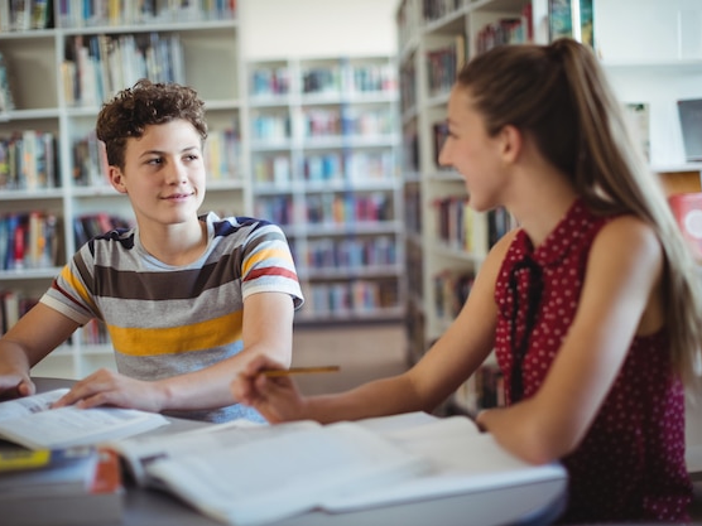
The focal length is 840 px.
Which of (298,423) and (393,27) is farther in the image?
(393,27)

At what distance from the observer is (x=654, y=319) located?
1113 mm

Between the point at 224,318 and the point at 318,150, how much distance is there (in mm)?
5598

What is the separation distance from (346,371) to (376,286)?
6.97 ft

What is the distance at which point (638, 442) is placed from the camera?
3.73ft

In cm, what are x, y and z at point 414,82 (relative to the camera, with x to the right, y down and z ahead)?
(34, -95, 444)

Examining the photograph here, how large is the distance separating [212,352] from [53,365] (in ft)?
1.56

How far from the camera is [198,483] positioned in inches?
33.6

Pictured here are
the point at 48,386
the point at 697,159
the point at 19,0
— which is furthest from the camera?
the point at 19,0

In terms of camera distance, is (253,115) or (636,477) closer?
(636,477)

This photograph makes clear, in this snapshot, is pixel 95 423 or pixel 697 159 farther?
pixel 697 159

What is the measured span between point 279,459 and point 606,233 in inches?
19.3

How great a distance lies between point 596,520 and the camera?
115 centimetres

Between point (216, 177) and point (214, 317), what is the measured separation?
2110 mm

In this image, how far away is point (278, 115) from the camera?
7118 millimetres

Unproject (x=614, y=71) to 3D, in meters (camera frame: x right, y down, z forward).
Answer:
(0.81, -0.59, 2.60)

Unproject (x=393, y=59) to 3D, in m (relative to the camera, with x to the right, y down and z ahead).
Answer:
(0.35, -1.69, 6.97)

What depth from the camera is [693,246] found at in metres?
1.18

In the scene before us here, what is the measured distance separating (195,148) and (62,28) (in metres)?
2.15

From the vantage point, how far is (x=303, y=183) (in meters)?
7.03

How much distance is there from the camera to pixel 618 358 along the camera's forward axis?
97 cm

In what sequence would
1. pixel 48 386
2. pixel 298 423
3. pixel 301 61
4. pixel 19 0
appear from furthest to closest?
pixel 301 61 > pixel 19 0 > pixel 48 386 > pixel 298 423

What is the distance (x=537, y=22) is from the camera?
273cm
